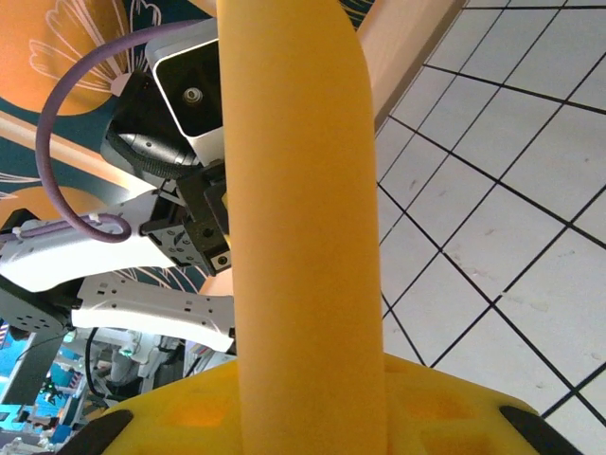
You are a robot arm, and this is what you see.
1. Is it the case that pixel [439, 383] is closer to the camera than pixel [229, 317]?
yep
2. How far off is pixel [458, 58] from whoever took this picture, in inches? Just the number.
22.2
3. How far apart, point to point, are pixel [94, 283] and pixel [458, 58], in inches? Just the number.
23.5
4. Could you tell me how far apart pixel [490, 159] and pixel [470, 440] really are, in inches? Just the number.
17.5
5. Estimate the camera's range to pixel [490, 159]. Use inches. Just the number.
17.3
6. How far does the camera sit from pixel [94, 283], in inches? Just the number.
17.4
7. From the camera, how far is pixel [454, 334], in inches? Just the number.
15.4
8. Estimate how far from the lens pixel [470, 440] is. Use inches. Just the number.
2.2
